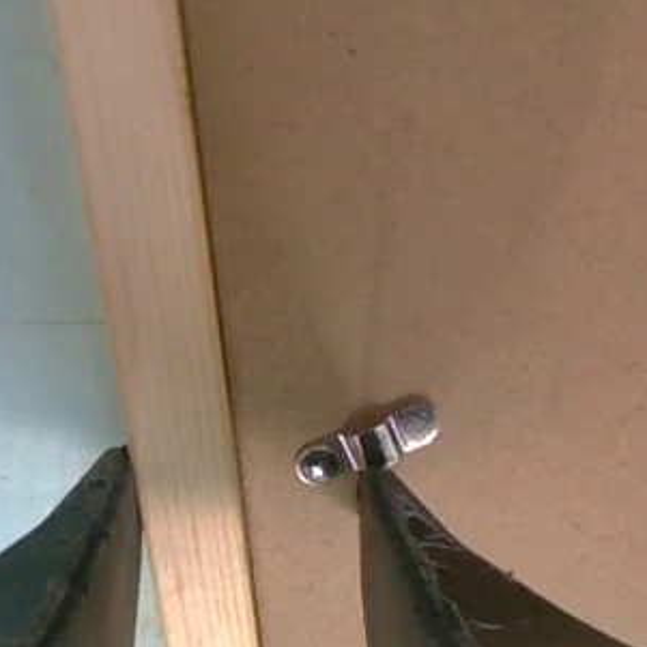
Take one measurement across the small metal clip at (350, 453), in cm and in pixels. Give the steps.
True span ≈ 2.5 cm
Edge pixels: (297, 476), (434, 419)
Span in the image = √((434 - 297)² + (476 - 419)²) = 148 px
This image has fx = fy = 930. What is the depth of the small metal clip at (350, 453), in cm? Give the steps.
Depth = focal length × true span / span in the image = 930 × 2.5 / 148 = 15.7 cm
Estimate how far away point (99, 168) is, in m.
0.129
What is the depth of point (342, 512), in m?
0.160
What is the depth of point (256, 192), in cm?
13.6
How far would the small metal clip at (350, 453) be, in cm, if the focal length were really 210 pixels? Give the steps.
Depth = focal length × true span / span in the image = 210 × 2.5 / 148 = 3.5 cm
